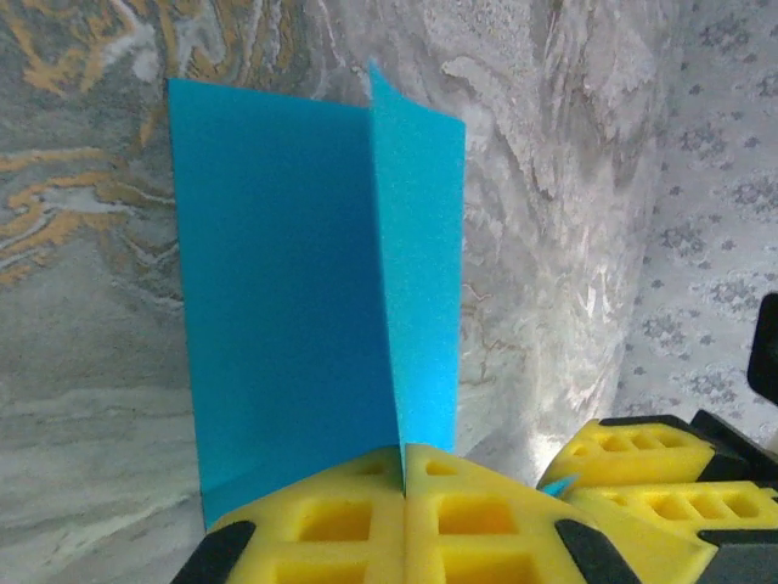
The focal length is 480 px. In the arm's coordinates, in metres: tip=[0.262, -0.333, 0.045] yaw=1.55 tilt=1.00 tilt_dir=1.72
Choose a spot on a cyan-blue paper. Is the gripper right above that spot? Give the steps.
Cyan-blue paper: pixel (320, 209)
Spot straight below the gripper: (318, 436)
Error right in the image ≈ 0.005 m
Error up in the image ≈ 0.049 m
Image right, in the arm's axes = (cos(yaw), sin(yaw)) = (cos(1.55), sin(1.55)) = (0.021, 1.000)
Image up, in the arm's axes = (-sin(yaw), cos(yaw)) = (-1.000, 0.021)
Move = error right × image right + error up × image up = 0.005 × (0.021, 1.000) + 0.049 × (-1.000, 0.021) = (-0.049, 0.006) m
New position = tip + move = (0.262, -0.333) + (-0.049, 0.006) = (0.213, -0.327) m
Length of the move = √((-0.049)² + 0.006²) = 0.049 m
Lined up (within 0.02 m)? 0.049 ≥ 0.02, so no
